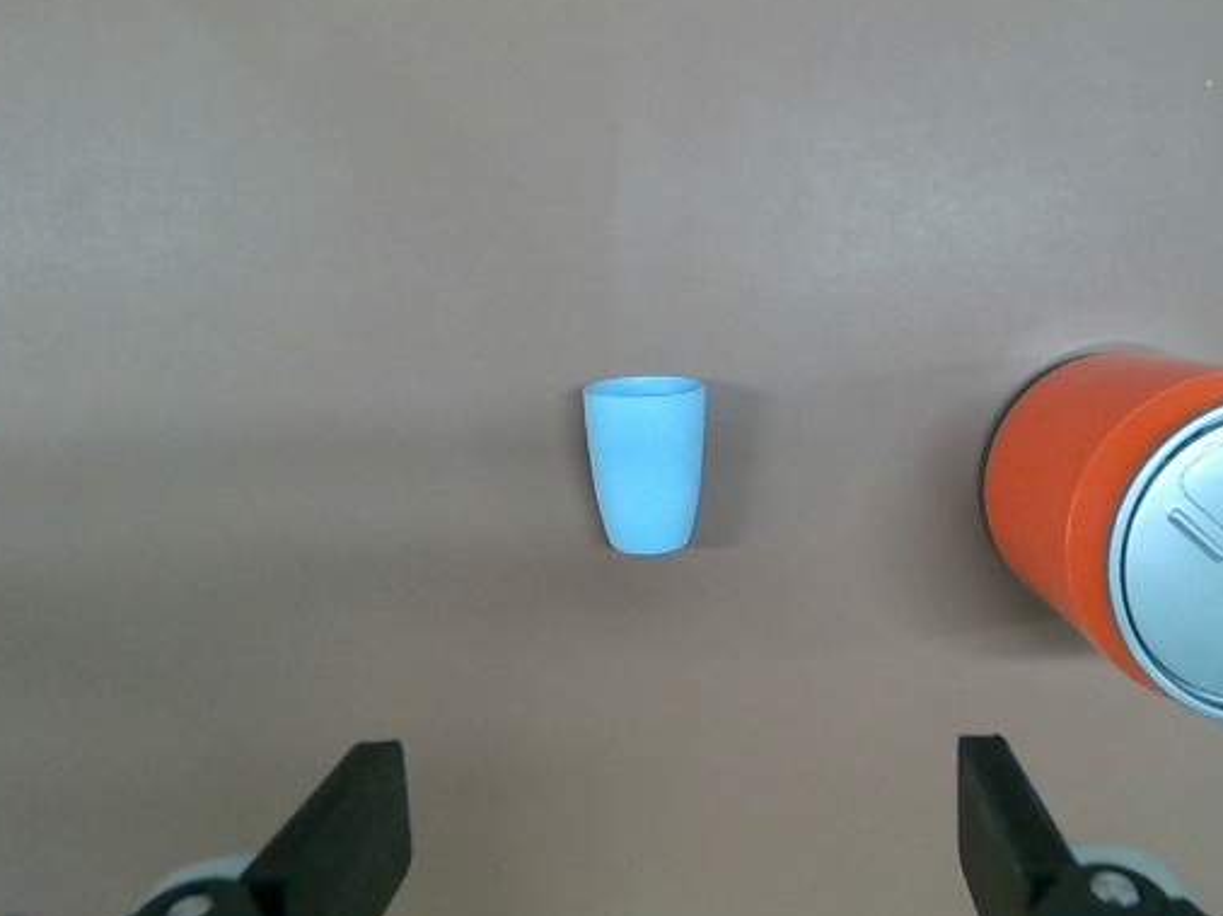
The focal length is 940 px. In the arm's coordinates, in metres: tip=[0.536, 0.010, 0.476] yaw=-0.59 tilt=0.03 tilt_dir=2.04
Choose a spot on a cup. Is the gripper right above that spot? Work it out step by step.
Cup: at (646, 467)
Where the gripper would land: (739, 426)
Error right in the image ≈ -0.056 m
Error up in the image ≈ -0.016 m
Image right, in the arm's axes = (cos(yaw), sin(yaw)) = (cos(-0.59), sin(-0.59)) = (0.831, -0.556)
Image up, in the arm's axes = (-sin(yaw), cos(yaw)) = (0.556, 0.831)
Move = error right · image right + error up · image up = -0.056 · (0.831, -0.556) + (-0.016) · (0.556, 0.831) = (-0.055, 0.018) m
Target = tip + move = (0.536, 0.010) + (-0.055, 0.018) = (0.481, 0.028) m
Distance to move = √((-0.055)² + 0.018²) = 0.058 m
Lined up (within 0.02 m)? 0.058 ≥ 0.02, so no
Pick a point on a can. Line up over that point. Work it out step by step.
Can: at (1209, 528)
Where the gripper would land: (739, 426)
Error right in the image ≈ 0.231 m
Error up in the image ≈ -0.030 m
Image right, in the arm's axes = (cos(yaw), sin(yaw)) = (cos(-0.59), sin(-0.59)) = (0.831, -0.556)
Image up, in the arm's axes = (-sin(yaw), cos(yaw)) = (0.556, 0.831)
Move = error right · image right + error up · image up = 0.231 · (0.831, -0.556) + (-0.030) · (0.556, 0.831) = (0.175, -0.153) m
Target = tip + move = (0.536, 0.010) + (0.175, -0.153) = (0.711, -0.143) m
Distance to move = √(0.175² + (-0.153)²) = 0.232 m
Already lined up (within 0.02 m)? 0.232 ≥ 0.02, so no
